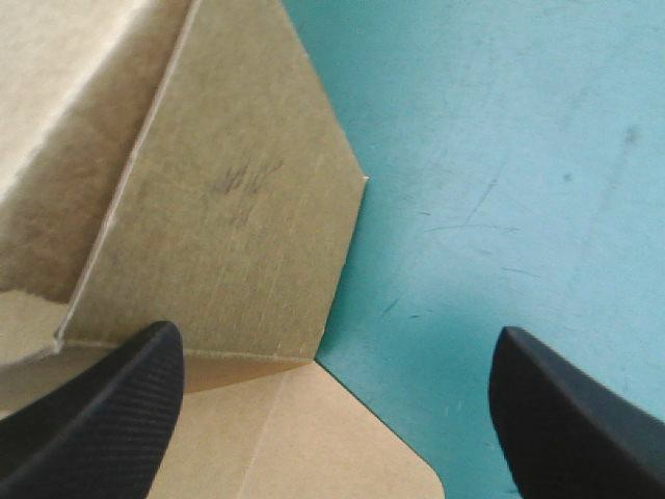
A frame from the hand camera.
Q1. Tell me the distance between the camera and point (97,427). Answer in m.
A1. Roughly 0.08 m from the viewpoint.

Q2. Which is nearer to the camera, would you say: point (234,370) or point (130,374)?
A2. Point (130,374) is nearer the lens.

Q3. So which is further, point (28,322) or point (281,256)?
A3. My answer is point (281,256).

